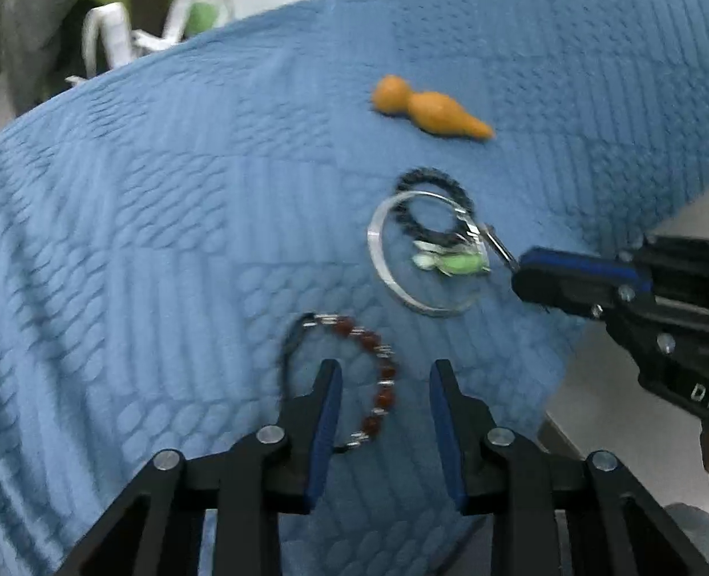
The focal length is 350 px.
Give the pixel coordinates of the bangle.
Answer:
(383,269)

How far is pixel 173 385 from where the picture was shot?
0.427 ft

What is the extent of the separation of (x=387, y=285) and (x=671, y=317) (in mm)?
131

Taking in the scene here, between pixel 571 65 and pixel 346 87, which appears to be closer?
pixel 571 65

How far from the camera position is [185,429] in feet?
0.409

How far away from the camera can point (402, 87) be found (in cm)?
20.7

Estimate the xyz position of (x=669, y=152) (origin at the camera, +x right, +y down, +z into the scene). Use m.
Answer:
(0.194, -0.085, 0.140)

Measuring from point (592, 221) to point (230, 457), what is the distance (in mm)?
253

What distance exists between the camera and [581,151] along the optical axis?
7.37 inches

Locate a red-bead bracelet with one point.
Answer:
(384, 361)

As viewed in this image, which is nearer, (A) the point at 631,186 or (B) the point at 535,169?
(A) the point at 631,186

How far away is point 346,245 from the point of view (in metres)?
0.181

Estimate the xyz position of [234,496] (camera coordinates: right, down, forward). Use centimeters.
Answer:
(-2.6, 4.3, 6.1)

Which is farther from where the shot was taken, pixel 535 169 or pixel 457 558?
pixel 535 169

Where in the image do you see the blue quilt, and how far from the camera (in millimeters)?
[161, 246], 152 millimeters

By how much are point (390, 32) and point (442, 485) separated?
296 millimetres

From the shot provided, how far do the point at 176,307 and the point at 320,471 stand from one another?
0.335 feet

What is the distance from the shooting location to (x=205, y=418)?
0.129 m

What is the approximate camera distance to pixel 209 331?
14.4 cm

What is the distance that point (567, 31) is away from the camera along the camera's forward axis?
148 millimetres
